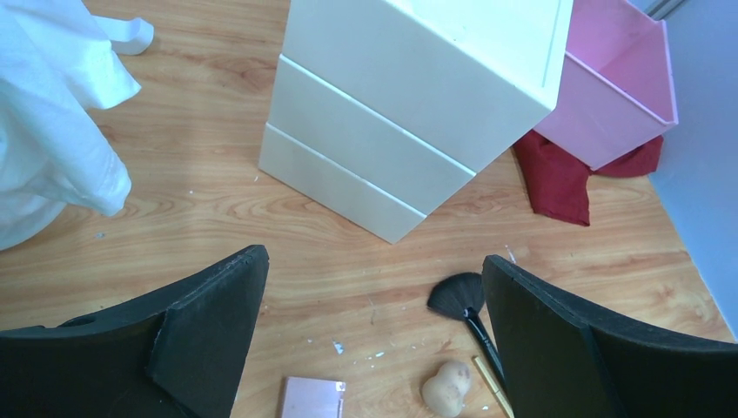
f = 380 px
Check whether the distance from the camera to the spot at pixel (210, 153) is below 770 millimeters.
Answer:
Yes
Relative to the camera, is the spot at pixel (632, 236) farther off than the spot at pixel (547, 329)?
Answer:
Yes
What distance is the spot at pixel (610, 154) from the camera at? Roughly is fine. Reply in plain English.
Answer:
Maybe 323 millimeters.
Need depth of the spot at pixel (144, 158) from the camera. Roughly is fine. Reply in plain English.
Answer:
Maybe 361 millimeters.
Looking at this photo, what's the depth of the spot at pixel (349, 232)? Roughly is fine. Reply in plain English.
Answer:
It's 409 millimeters away.
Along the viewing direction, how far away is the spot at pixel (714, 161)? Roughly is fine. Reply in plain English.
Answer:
650 millimeters, roughly.
